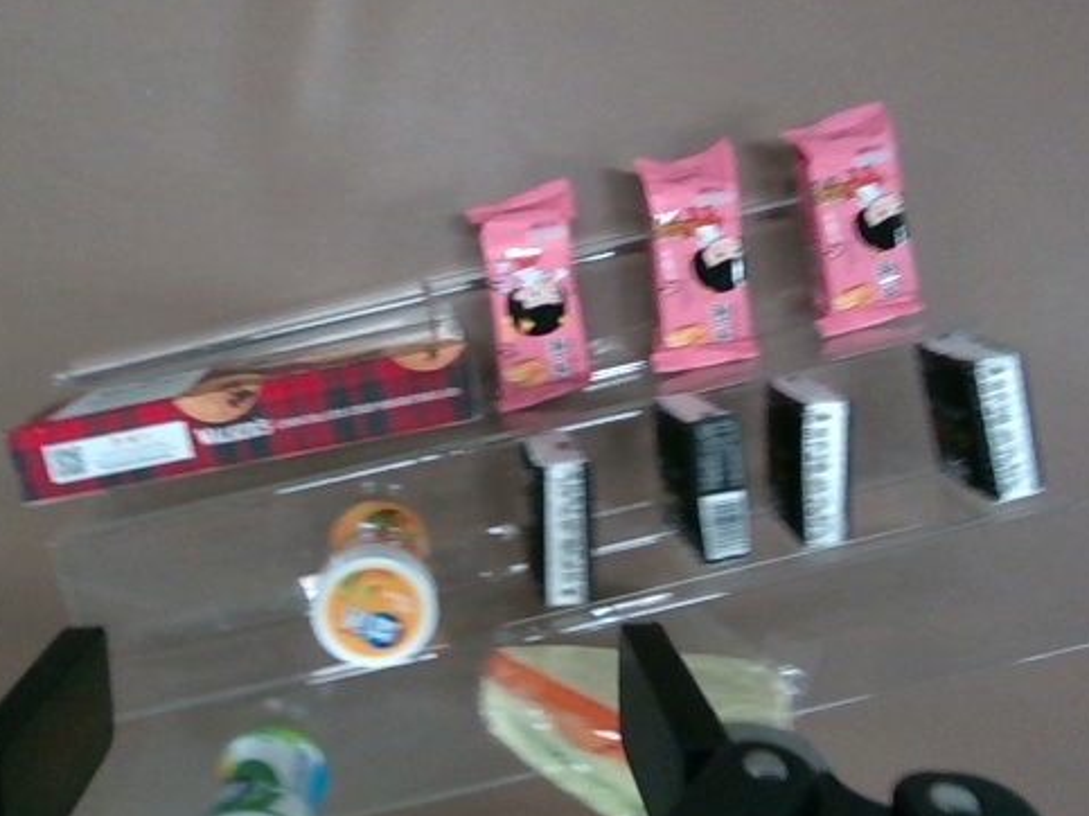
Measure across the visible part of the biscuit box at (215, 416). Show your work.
Physical size ≈ 23.4 cm
Edge pixels: (12, 455), (469, 368)
Size in pixels = √((469 - 12)² + (455 - 368)²) = 465 px
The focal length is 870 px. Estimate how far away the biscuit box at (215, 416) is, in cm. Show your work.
Depth = focal length × physical size / size in pixels = 870 × 23.4 / 465 = 43.8 cm
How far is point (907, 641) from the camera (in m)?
0.578
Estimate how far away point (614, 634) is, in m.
0.421
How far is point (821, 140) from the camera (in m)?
0.476
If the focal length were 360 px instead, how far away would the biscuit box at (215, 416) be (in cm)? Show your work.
Depth = focal length × physical size / size in pixels = 360 × 23.4 / 465 = 18.1 cm
